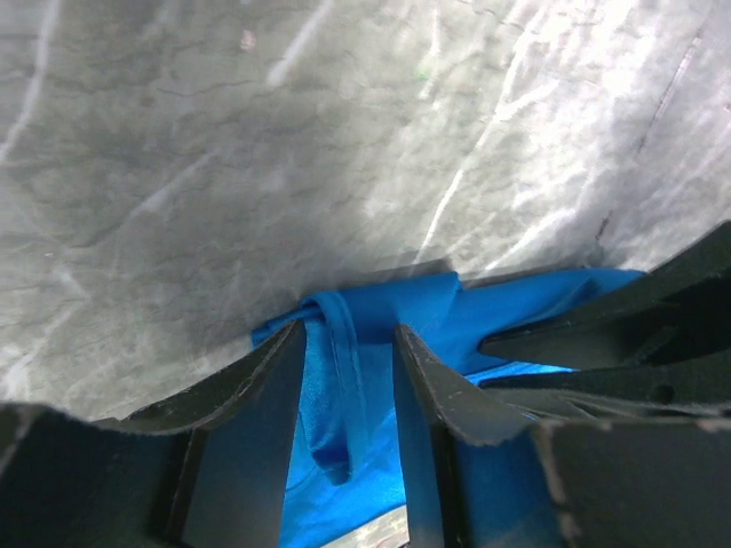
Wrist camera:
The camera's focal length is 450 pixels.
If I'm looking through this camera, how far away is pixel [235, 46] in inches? 4.0 inches
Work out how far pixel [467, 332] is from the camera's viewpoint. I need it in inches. 8.4 inches
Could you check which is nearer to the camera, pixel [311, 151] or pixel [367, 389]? pixel [311, 151]
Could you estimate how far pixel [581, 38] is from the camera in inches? 6.2 inches
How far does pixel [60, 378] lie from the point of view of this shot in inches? 4.9 inches
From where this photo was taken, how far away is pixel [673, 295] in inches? 7.2 inches
